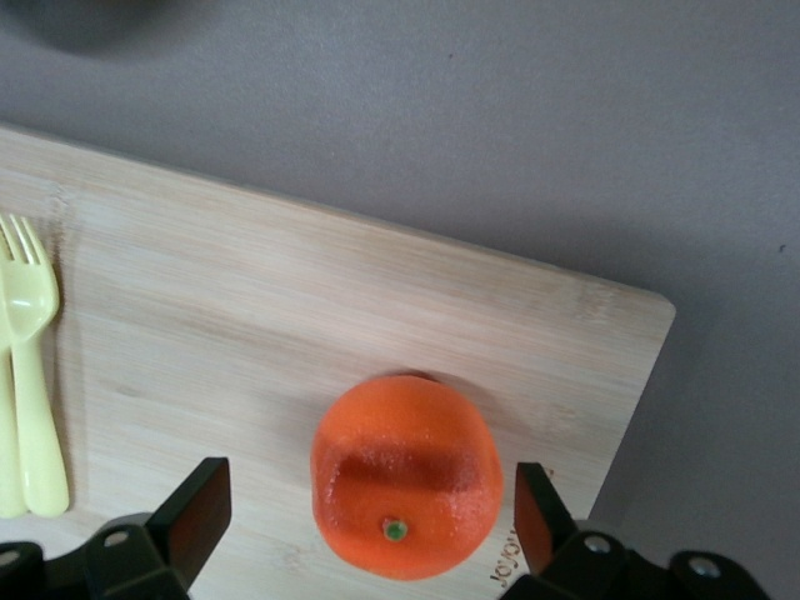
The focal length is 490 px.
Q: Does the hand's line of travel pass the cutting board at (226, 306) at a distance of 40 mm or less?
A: No.
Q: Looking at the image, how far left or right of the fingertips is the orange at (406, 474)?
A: 11 mm right.
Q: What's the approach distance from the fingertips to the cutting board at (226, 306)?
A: 54 mm.
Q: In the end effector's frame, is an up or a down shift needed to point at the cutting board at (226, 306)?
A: Up.
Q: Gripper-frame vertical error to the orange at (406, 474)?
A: 5 mm up.
